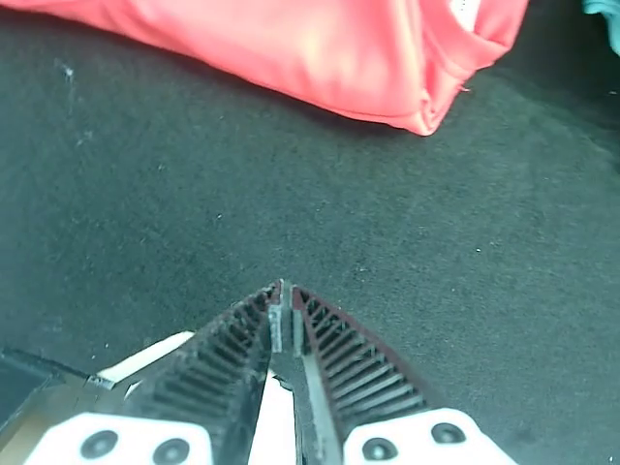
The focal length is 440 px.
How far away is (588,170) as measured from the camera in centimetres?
24.3

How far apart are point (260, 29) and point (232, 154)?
6.5 centimetres

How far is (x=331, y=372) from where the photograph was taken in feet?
0.316

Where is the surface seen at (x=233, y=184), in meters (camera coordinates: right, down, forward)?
(-0.048, -0.027, 0.245)

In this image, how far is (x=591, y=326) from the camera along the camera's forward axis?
0.263 m

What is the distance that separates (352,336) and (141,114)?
0.186 meters

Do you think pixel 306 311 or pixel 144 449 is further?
pixel 306 311

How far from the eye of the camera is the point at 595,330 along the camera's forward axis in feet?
0.866

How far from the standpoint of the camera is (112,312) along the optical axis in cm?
26.0

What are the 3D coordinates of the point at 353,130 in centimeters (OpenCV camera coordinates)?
(1.9, -5.6, 24.0)

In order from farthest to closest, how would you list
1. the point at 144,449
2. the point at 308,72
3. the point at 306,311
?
the point at 308,72 → the point at 306,311 → the point at 144,449

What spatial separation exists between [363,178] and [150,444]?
7.56 inches

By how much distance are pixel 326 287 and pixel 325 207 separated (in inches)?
1.88

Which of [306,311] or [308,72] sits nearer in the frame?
[306,311]

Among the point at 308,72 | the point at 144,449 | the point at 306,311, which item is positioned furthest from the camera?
the point at 308,72

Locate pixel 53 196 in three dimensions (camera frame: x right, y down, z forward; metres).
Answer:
(-0.147, -0.020, 0.243)

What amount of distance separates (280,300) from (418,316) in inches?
6.03

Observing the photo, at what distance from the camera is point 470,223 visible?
24.7 centimetres

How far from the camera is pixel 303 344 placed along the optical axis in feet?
0.380

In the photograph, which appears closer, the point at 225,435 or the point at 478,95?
the point at 225,435

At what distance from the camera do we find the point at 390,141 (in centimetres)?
24.1

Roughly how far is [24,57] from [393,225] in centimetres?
21.6

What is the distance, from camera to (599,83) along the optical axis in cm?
23.4
